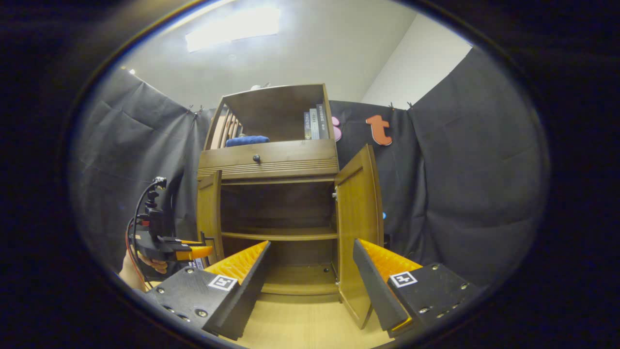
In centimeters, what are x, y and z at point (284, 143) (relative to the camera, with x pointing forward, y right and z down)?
(51.9, -9.1, -13.8)

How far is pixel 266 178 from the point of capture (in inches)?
19.32

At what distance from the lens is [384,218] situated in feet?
2.688

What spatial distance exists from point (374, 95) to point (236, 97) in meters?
1.878

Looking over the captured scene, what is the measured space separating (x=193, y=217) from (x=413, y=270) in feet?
2.992

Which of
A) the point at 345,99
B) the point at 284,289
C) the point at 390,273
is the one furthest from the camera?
the point at 345,99

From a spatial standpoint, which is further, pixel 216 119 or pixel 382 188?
pixel 382 188

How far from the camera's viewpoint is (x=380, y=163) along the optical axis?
929mm

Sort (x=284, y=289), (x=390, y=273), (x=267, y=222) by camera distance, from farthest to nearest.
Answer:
1. (x=267, y=222)
2. (x=284, y=289)
3. (x=390, y=273)

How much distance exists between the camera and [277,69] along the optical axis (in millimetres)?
1506

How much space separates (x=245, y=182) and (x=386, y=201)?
0.782m

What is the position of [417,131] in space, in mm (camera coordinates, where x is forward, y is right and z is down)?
(949, 832, -412)

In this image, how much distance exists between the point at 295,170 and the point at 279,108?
55.3cm

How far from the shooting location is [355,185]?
0.331 metres

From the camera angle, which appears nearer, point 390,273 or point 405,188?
point 390,273

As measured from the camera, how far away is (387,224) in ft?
2.654

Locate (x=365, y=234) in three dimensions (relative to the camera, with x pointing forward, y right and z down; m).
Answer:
(0.270, 0.107, 0.123)

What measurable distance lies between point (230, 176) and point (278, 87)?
1.805ft

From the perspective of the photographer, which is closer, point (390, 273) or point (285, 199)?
point (390, 273)

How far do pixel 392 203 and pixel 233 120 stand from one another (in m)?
1.139

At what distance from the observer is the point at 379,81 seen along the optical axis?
159.0 cm

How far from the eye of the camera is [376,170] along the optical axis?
24.6 cm

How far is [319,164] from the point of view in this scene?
1.628 ft
